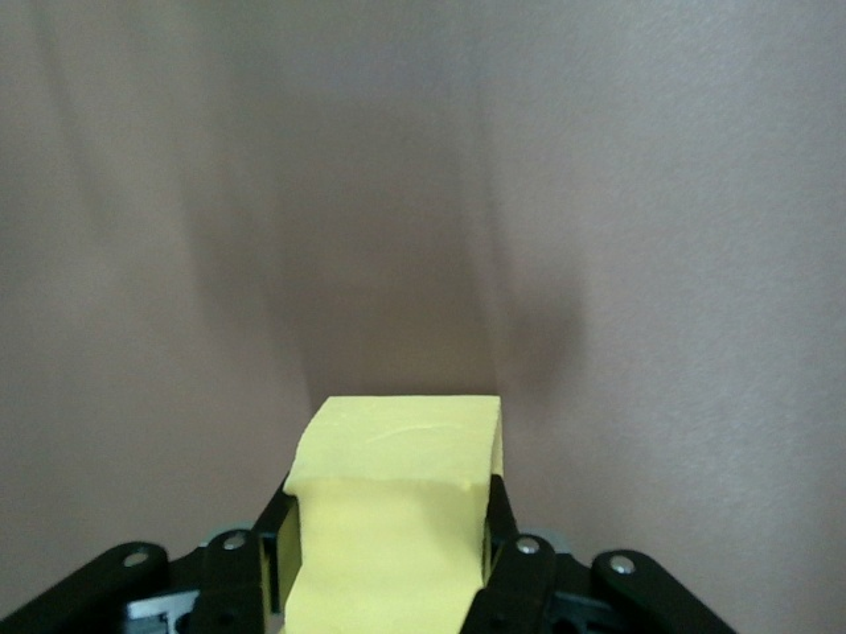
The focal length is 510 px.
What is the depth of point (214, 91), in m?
0.193
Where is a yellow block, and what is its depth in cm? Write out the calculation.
Location: (389, 481)
Opposite edges: (300, 515), (484, 515)
Size in the image = 484 - 300 = 184 px
True size ≈ 4.9 cm
Depth = focal length * true size / size in the image = 510 * 4.9 / 184 = 13.6 cm
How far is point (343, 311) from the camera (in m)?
0.195
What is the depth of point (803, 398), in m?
0.158
